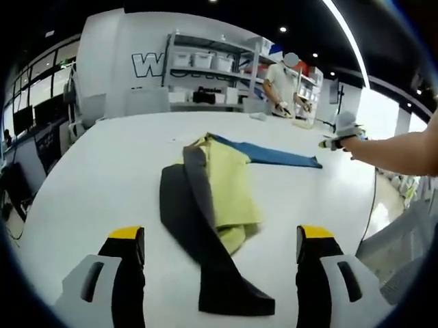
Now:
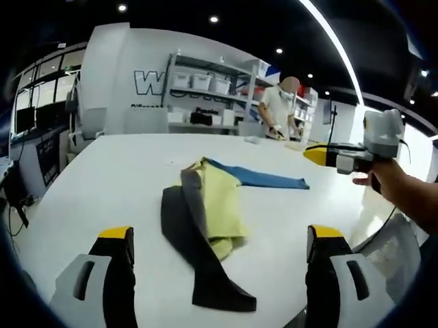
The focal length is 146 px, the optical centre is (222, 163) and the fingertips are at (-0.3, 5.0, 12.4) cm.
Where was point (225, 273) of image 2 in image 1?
[237, 270]
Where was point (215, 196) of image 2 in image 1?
[222, 175]
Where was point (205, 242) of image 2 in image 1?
[212, 232]
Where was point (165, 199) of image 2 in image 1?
[164, 180]
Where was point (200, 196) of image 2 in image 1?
[205, 175]
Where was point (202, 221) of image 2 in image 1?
[208, 206]
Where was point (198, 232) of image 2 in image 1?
[203, 220]
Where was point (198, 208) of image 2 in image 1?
[203, 190]
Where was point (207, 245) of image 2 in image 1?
[215, 236]
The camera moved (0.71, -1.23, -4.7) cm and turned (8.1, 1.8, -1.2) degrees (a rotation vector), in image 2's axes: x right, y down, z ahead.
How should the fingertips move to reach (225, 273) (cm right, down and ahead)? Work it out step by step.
In image 1: (237, 270)
Lens distortion: too large to triangulate
Estimated depth ≈ 16.5 cm
Right of the camera ≈ 0.4 cm
Down from the camera ≈ 15.7 cm
Offset = (right, down, depth) − fingertips = (0.4, 15.7, 16.5) − (-0.3, 5.0, 12.4) = (0.7, 10.7, 4.1) cm
Would closing now pinch that exact spot? no
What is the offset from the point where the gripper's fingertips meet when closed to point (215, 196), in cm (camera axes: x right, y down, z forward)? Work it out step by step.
In image 1: (222, 175)
Lens distortion: small
Corrected for the turn = (222, 175) rotated by (-8.1, -1.8, 1.2) degrees = (217, 196)
Disparity in x = 217 − 215 = 2 px, too small to triangulate
Estimated depth ≈ 33.3 cm
Right of the camera = (x − centre x) × depth / focal length = (215 − 222) × 33.3 / 146 = -1.6 cm
Down from the camera = (y − centre y) × depth / focal length = (196 − 163) × 33.3 / 146 = 7.5 cm
Offset = (right, down, depth) − fingertips = (-1.6, 7.5, 33.3) − (-0.3, 5.0, 12.4) = (-1.3, 2.5, 20.9) cm
Would closing now pinch that exact spot? no
